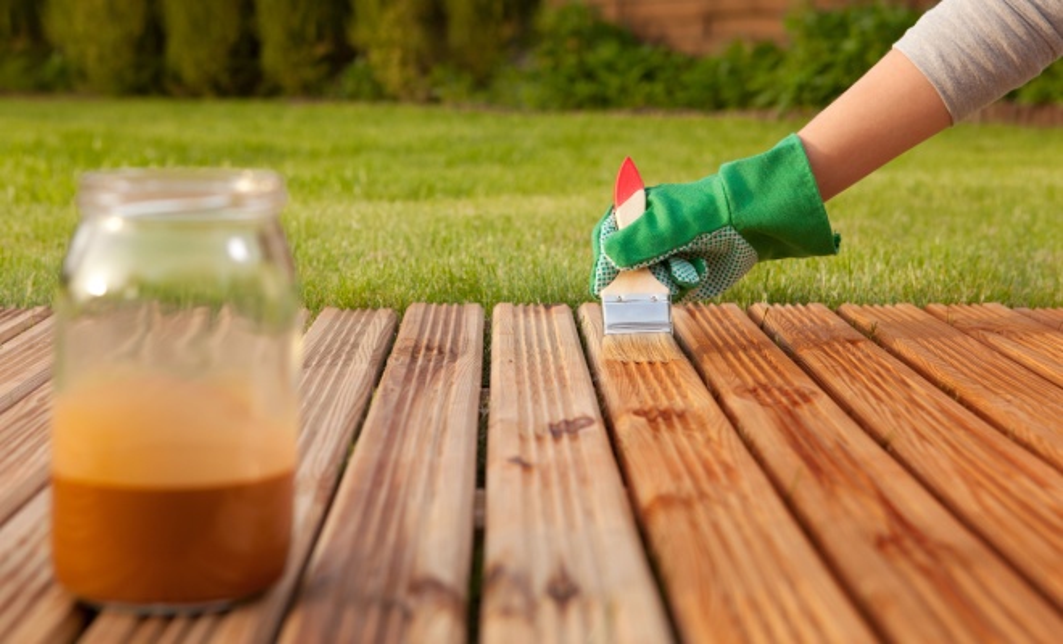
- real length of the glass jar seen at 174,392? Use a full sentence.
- Along its longest axis, the glass jar seen at 174,392 measures 0.6 feet.
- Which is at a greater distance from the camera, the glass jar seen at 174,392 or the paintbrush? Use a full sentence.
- From the camera's viewpoint, the farther of the glass jar seen at 174,392 and the paintbrush is the paintbrush.
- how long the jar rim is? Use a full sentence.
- The object referred to as the jar rim is roughly 0.3 feet long.
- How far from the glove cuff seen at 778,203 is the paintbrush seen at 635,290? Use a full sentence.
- The distance from the paintbrush seen at 635,290 to the glove cuff seen at 778,203 is 0.4 feet.
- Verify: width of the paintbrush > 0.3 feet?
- No
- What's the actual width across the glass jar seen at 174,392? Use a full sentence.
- A gripper closing on the glass jar seen at 174,392 needs an opening of about 0.3 feet.
